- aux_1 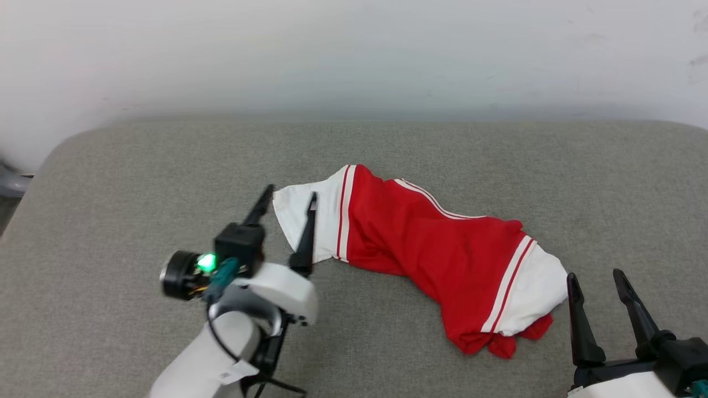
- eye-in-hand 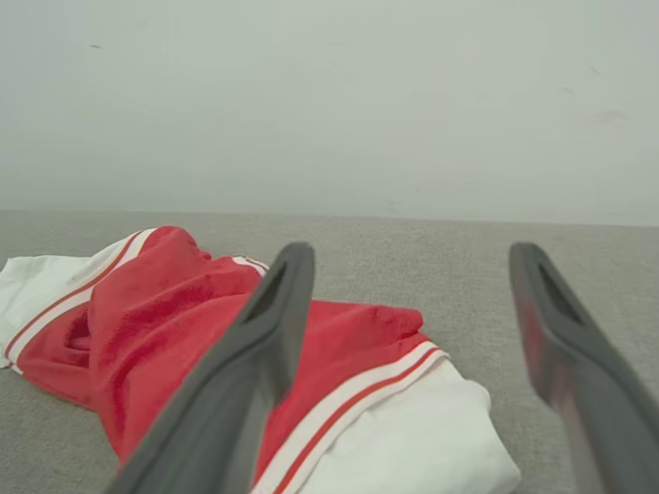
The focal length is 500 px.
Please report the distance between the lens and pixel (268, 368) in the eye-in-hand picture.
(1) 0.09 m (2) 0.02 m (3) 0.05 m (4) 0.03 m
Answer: (1) 0.09 m
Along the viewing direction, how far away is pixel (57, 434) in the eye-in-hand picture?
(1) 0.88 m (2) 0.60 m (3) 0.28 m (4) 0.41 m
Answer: (3) 0.28 m
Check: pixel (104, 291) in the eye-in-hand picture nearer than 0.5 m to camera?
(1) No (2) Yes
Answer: (2) Yes
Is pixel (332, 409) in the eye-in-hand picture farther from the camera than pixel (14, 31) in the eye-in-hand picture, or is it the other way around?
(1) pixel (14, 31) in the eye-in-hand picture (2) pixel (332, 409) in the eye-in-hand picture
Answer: (1) pixel (14, 31) in the eye-in-hand picture
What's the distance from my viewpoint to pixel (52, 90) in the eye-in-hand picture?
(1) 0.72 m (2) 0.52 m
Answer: (1) 0.72 m
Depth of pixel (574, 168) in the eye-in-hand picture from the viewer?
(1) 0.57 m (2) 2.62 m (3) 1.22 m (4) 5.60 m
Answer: (1) 0.57 m
